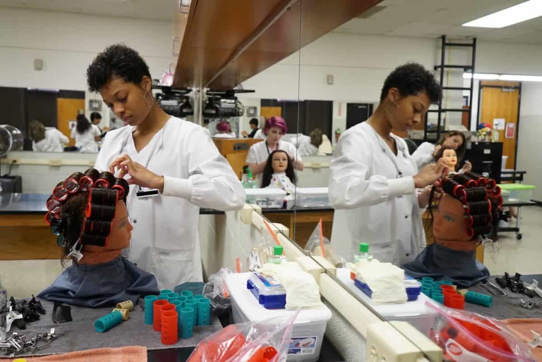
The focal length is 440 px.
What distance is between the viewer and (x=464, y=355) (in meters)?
0.79

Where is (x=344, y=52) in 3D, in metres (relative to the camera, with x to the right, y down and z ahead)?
(0.24, -0.42, 1.44)

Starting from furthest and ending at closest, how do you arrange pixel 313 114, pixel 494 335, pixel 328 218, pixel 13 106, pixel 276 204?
pixel 13 106, pixel 276 204, pixel 313 114, pixel 328 218, pixel 494 335

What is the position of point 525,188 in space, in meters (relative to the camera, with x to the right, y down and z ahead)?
(0.49, 0.01, 0.84)

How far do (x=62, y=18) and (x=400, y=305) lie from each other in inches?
286

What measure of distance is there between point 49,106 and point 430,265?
7124mm

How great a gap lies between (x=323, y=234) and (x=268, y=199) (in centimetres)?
164

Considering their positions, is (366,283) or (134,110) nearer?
(366,283)

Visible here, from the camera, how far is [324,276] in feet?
4.36

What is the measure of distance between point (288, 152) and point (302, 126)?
36.4 inches

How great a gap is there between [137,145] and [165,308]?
3.63 ft

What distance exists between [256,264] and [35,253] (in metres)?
3.32

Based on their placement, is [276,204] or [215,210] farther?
[215,210]

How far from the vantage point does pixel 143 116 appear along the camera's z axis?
210 centimetres

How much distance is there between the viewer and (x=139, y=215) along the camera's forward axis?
2.10m

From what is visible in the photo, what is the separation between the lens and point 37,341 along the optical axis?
127cm

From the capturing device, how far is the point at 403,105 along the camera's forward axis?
1101 mm

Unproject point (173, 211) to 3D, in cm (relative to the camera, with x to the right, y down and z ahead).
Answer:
(-47, 15, 213)

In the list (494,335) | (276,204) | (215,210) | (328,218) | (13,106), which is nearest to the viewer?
(494,335)

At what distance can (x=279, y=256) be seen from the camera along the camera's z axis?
61.6 inches

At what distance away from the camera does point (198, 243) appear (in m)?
2.38

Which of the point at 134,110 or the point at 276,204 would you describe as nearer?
the point at 134,110

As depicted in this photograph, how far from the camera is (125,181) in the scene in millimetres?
1671
